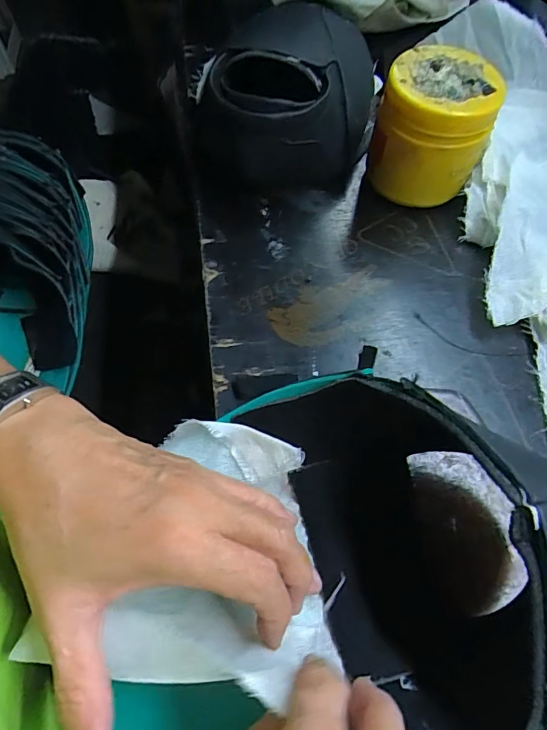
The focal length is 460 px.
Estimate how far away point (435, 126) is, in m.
0.350
